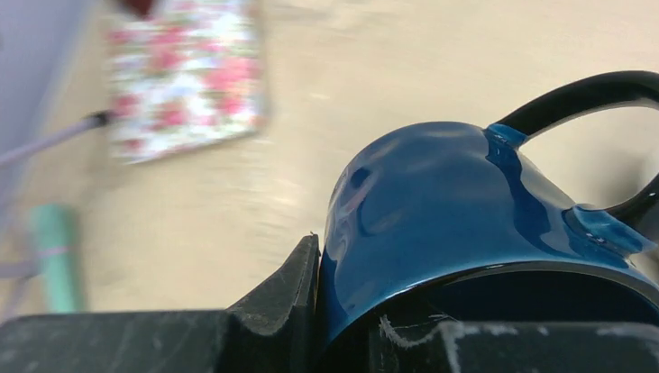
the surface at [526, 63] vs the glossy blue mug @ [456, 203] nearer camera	the glossy blue mug @ [456, 203]
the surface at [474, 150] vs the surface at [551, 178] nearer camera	the surface at [474, 150]
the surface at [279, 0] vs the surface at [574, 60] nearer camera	the surface at [574, 60]
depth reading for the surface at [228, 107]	48.1 cm
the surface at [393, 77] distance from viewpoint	42.6 cm
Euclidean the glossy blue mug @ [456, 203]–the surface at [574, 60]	36.9 cm
